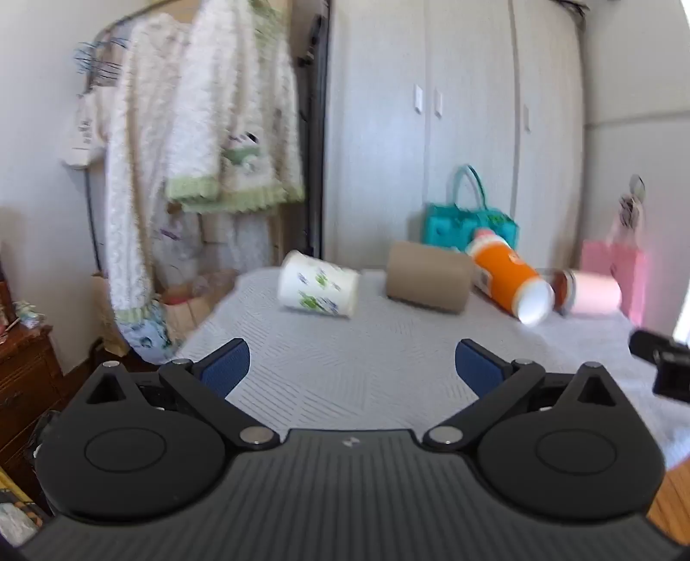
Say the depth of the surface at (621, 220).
0.783 m
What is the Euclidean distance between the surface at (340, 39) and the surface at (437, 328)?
1.009 m
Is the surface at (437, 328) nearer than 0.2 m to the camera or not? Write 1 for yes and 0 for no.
0
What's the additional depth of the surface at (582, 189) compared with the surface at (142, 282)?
0.294 m
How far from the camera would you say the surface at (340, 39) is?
0.891 m
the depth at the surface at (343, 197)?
1.066 m
